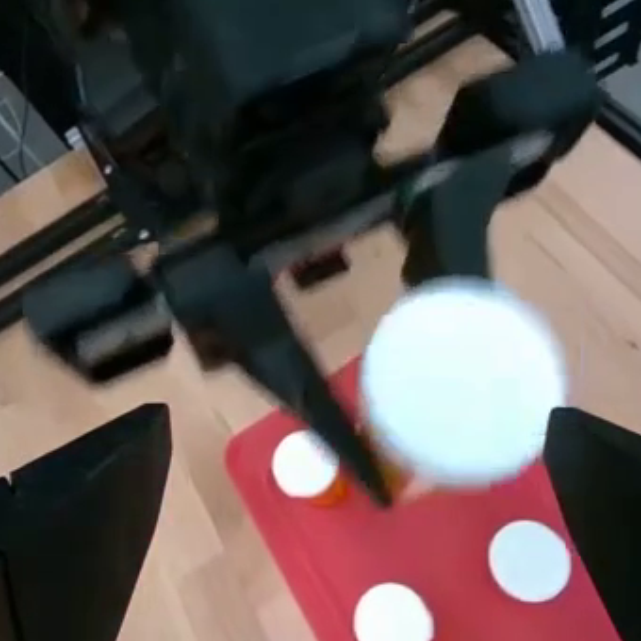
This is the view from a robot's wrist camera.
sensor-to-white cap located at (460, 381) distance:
0.138 meters
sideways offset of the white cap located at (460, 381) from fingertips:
0.030 meters right
